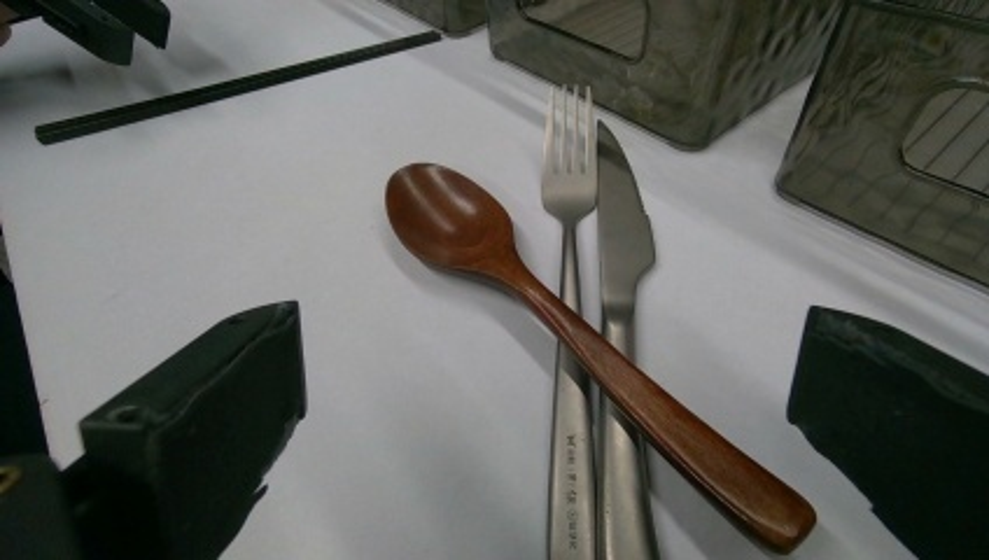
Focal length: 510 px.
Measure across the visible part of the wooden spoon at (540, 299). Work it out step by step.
Physical size ≈ 17.4 cm
Opposite edges: (392, 175), (812, 525)
Size in the image = √((812 - 392)² + (525 - 175)²) = 547 px
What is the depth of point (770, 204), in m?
0.200
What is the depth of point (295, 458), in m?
0.153
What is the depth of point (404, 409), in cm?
16.0
